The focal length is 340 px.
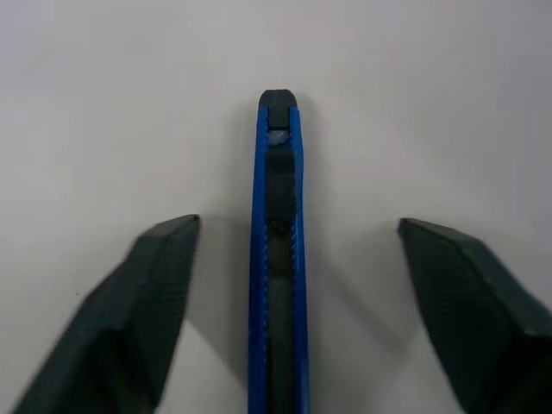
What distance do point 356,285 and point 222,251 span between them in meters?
0.04

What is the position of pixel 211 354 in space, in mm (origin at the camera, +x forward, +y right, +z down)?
(95, -18, 41)

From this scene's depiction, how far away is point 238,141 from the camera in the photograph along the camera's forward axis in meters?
0.13

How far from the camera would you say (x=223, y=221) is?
113mm

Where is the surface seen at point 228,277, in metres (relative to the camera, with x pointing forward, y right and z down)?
(0.104, -0.014, 0.021)

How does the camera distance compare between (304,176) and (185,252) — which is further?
(304,176)

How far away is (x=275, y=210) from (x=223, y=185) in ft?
0.10

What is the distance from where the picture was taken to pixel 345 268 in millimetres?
105

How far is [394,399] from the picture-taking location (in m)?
0.09

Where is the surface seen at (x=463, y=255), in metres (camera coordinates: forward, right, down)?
(0.070, 0.039, 0.010)

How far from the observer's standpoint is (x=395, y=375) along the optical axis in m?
0.09

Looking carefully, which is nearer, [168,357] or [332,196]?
[168,357]

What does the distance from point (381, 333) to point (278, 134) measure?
0.225 ft

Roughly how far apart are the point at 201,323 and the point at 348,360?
4.3 cm

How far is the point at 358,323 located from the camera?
98 mm

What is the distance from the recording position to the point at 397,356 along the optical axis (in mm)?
94

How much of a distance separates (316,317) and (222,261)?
0.03 m

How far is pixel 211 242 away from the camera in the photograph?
0.360 feet

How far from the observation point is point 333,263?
106 mm

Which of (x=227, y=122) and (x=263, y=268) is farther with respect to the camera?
(x=227, y=122)

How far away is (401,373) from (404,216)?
48 mm
